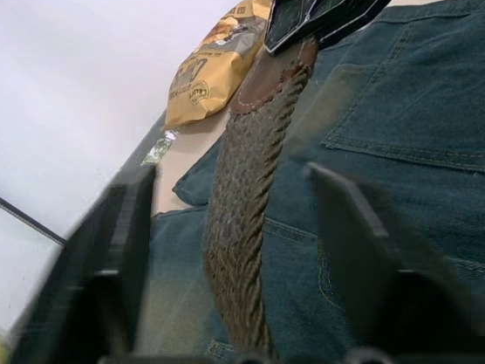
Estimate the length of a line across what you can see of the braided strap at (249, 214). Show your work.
Physical span: about 6.5 cm
Endpoints: (234, 345), (263, 100)
Span in pixels = sqrt((263 - 234)^2 + (345 - 100)^2) = 247 px
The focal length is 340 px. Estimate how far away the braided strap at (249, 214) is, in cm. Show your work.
Depth = focal length * physical span / span in pixels = 340 * 6.5 / 247 = 8.9 cm
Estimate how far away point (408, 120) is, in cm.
24.2
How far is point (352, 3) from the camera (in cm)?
9.0
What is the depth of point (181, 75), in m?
0.61
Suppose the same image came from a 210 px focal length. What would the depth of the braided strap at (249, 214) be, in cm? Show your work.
Depth = focal length * physical span / span in pixels = 210 * 6.5 / 247 = 5.5 cm
